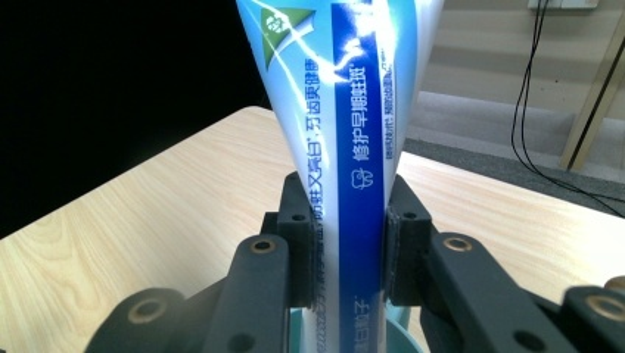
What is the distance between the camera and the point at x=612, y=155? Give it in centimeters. About 112.8 cm.
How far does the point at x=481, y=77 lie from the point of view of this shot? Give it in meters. About 1.210 m.
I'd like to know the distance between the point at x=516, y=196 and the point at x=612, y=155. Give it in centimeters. Just about 119.2 cm.
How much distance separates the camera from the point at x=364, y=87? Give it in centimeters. 7.5 cm, roughly.
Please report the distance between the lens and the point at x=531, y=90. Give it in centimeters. Looks like 112.1 cm.
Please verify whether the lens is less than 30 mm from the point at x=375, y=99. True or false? false
